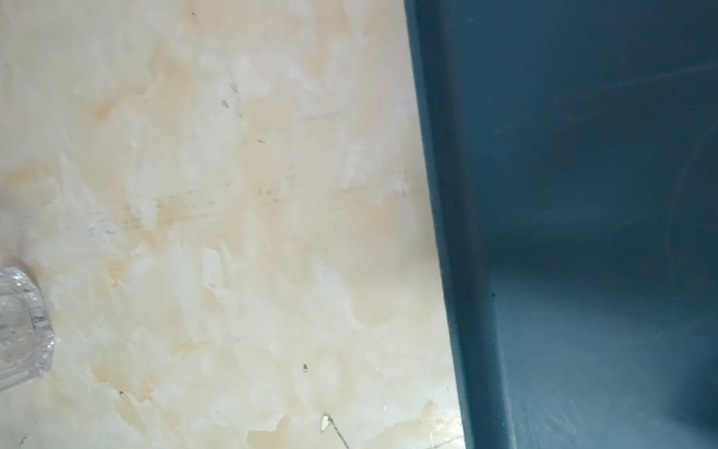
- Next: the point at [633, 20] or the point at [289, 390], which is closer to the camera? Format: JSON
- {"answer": "point at [633, 20]"}
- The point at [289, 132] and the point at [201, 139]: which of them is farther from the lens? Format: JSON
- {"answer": "point at [201, 139]"}
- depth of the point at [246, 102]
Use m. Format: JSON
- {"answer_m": 0.187}
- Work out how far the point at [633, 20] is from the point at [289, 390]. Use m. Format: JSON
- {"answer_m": 0.166}
